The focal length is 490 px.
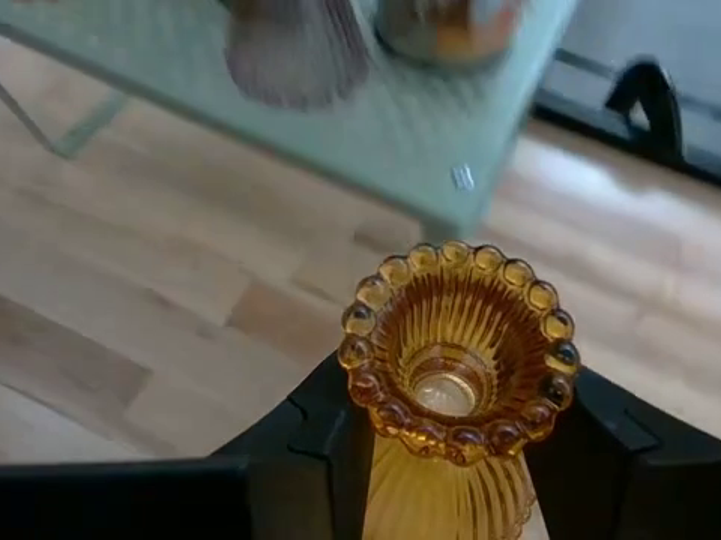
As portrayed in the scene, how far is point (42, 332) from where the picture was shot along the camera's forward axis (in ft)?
1.051

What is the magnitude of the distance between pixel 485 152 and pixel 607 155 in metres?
0.258

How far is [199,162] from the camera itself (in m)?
0.392

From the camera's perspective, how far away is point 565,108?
0.428 meters

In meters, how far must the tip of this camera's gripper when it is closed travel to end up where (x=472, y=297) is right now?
0.024

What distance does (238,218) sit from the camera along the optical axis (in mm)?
369

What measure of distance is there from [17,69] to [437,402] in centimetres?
49.3

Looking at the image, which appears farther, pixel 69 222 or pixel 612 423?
pixel 69 222

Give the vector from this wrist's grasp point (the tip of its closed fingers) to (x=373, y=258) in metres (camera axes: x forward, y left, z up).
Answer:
(0.249, 0.010, 0.027)

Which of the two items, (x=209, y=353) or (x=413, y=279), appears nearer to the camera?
(x=413, y=279)

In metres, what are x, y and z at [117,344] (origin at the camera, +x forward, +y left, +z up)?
(0.318, 0.151, -0.046)

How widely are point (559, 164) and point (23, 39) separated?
1.229 feet

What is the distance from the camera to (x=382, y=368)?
3.21 inches

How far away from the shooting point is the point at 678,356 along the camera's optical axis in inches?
12.92

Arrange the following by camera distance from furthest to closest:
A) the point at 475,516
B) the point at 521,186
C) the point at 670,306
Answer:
the point at 521,186 > the point at 670,306 > the point at 475,516

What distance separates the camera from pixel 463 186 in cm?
21.4

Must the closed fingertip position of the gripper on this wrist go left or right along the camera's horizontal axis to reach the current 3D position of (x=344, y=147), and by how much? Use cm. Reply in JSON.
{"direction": "left", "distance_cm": 2.7}

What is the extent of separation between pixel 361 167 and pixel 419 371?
0.139m

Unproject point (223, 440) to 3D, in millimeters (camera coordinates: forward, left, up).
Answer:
(292, 80, -100)

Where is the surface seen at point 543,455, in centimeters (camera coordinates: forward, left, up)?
(8.1, -3.1, -3.2)

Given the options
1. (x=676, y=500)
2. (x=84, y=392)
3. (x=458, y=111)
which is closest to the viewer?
(x=676, y=500)

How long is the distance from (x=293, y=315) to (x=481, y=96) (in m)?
0.182

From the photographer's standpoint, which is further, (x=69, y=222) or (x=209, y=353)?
(x=69, y=222)

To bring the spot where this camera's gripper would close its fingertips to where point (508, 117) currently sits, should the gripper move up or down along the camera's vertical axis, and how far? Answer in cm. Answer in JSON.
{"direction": "up", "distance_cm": 9.5}

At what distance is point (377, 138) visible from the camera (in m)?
0.225

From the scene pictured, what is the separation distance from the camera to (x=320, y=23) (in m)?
0.243

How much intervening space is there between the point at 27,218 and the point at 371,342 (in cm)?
36.7
